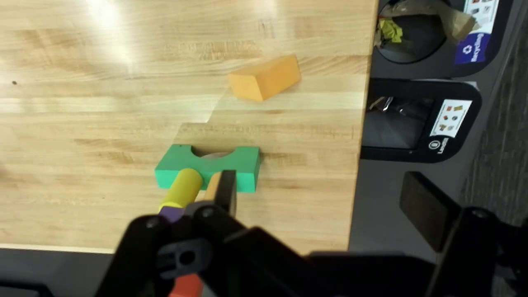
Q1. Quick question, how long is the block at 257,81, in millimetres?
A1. I make the block at 257,81 about 101 mm.

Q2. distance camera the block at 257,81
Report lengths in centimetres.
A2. Its depth is about 39.4 cm.

